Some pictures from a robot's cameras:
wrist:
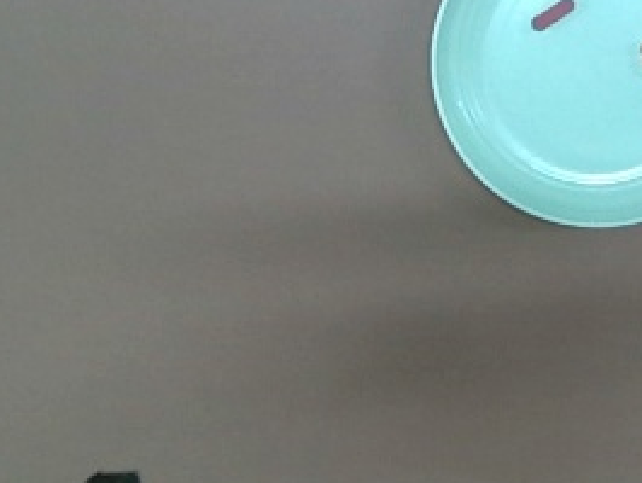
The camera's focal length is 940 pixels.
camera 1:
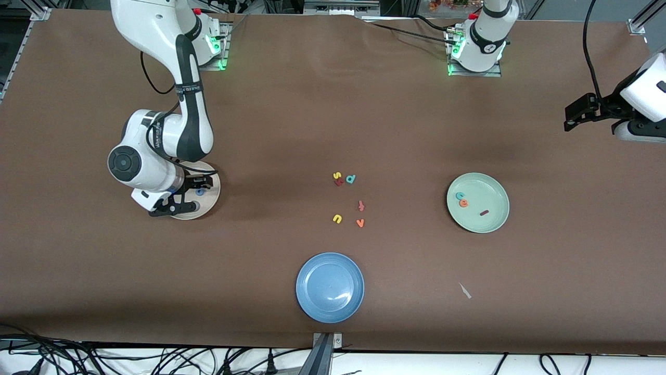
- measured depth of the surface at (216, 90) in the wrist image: 595 millimeters
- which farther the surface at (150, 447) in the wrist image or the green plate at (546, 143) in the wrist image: The surface at (150, 447) in the wrist image
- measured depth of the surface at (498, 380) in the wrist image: 608 millimeters
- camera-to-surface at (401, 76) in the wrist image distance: 569 millimeters
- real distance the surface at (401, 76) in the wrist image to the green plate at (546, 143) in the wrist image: 98 millimeters
